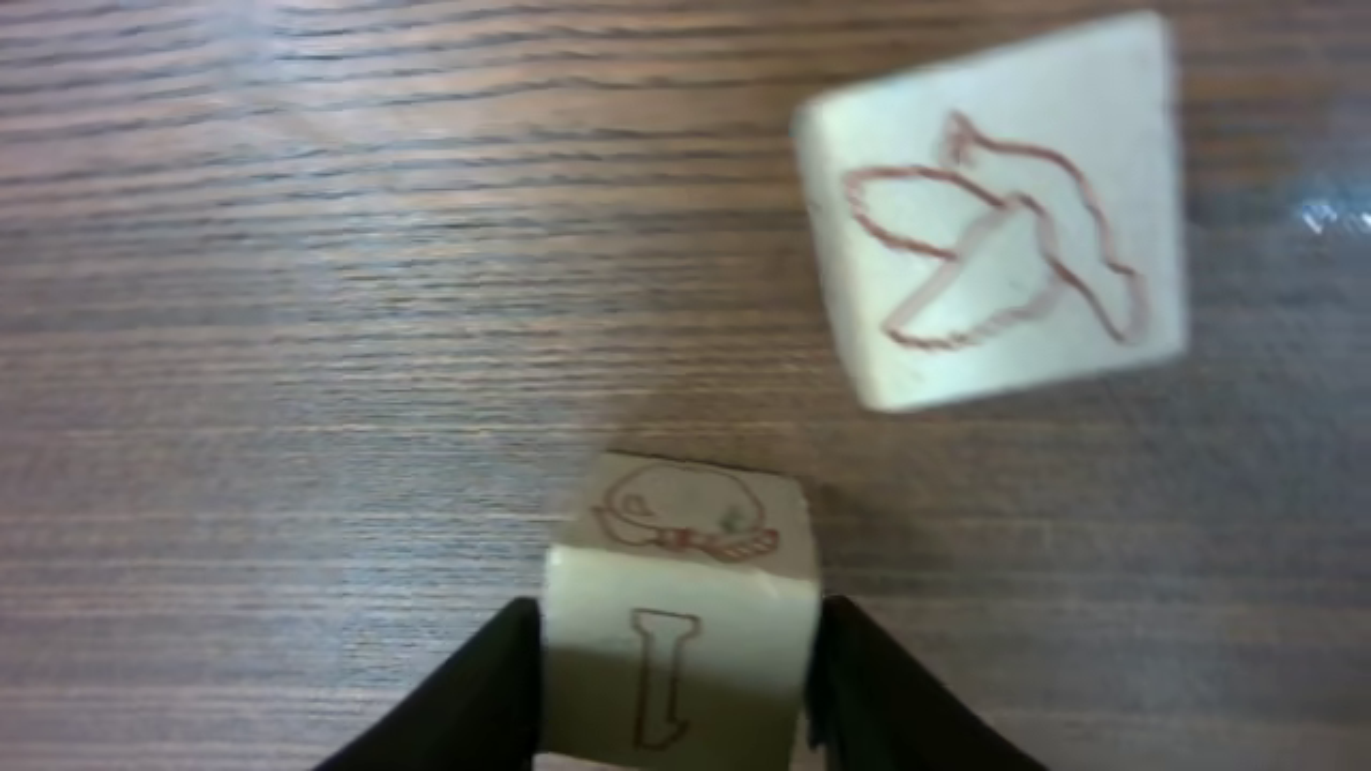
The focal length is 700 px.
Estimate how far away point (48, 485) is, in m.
0.12
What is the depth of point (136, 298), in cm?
10.7
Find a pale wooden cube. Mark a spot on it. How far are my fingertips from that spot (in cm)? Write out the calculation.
Where the fingertips would meet: at (679, 633), depth ≈ 9.5 cm
Pale wooden cube: at (992, 159), depth ≈ 6.0 cm
Forward = object depth - fingertip depth = 6.0 - 9.5 = -3.5 cm
Right of the fingertips ≈ 2.8 cm
Down from the fingertips ≈ -5.4 cm
Total distance = √(forward² + right² + down²) = √((-3.5)² + 2.8² + (-5.4)²) = 7.0 cm
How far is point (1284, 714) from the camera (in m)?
0.10
